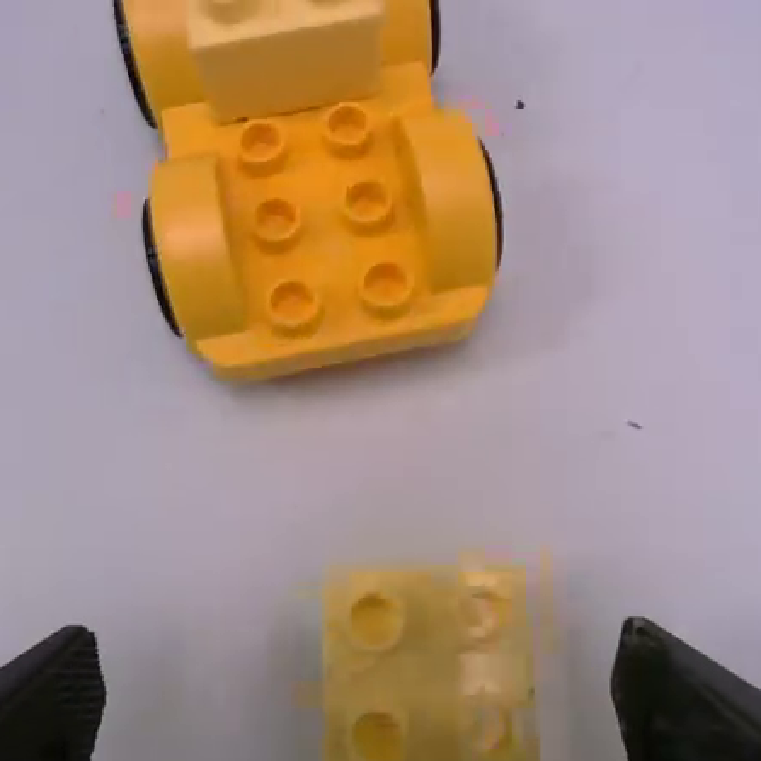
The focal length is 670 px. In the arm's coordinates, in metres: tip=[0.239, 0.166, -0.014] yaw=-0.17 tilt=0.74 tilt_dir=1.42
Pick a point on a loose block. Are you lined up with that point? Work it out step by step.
Loose block: pixel (431, 692)
Where the gripper would land, going straight down: (356, 660)
Gap right in the image ≈ 0.011 m
Gap up in the image ≈ -0.004 m
Image right, in the arm's axes = (cos(yaw), sin(yaw)) = (cos(-0.17), sin(-0.17)) = (0.986, -0.169)
Image up, in the arm's axes = (-sin(yaw), cos(yaw)) = (0.169, 0.986)
Move = gap right × image right + gap up × image up = 0.011 × (0.986, -0.169) + (-0.004) × (0.169, 0.986) = (0.010, -0.006) m
Target = tip + move = (0.239, 0.166) + (0.010, -0.006) = (0.249, 0.160) m
Distance to move = √(0.010² + (-0.006)²) = 0.012 m
Lined up (within 0.02 m)? 0.012 < 0.02, so yes
